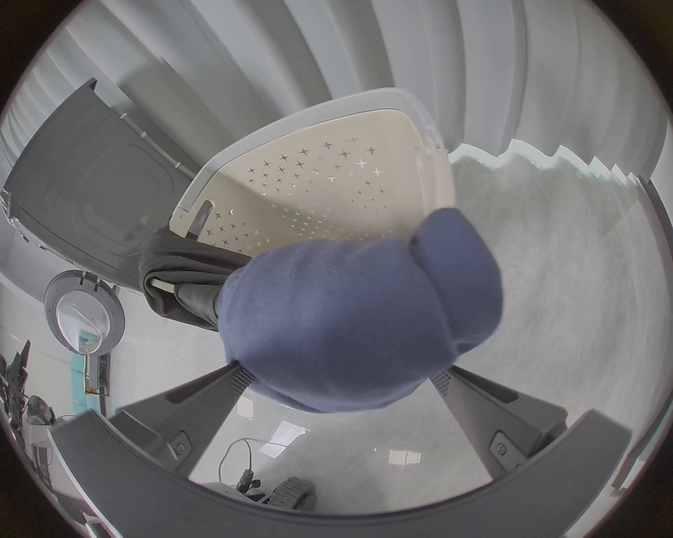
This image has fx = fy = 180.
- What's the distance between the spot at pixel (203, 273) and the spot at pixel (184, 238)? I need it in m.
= 0.10
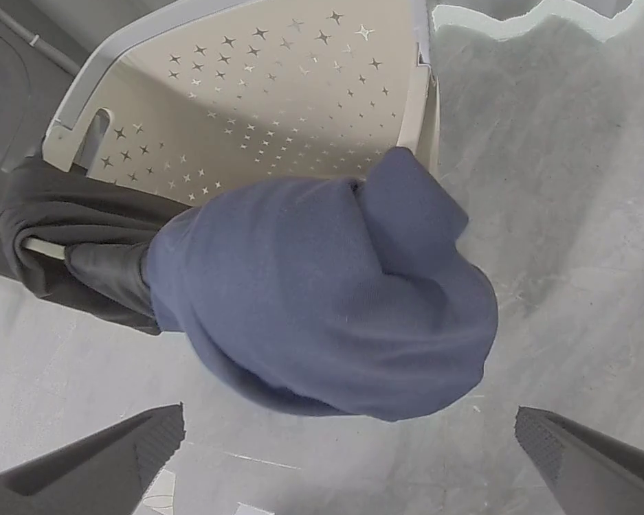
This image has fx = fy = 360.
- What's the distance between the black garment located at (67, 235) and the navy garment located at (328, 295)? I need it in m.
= 0.26
